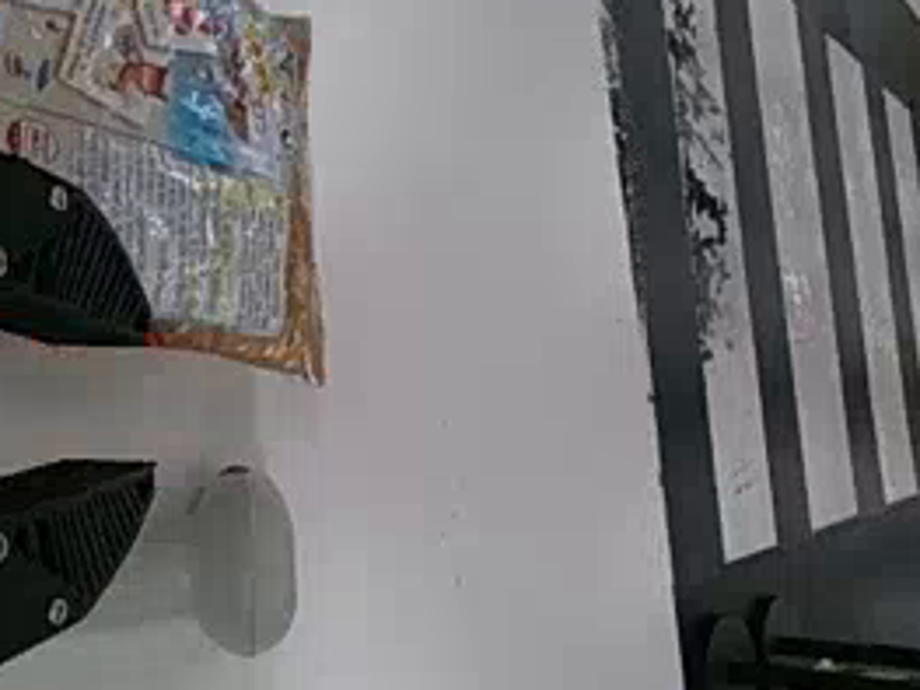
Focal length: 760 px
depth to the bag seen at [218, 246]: 29 cm
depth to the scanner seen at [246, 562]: 25 cm
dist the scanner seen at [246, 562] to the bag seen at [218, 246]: 12 cm
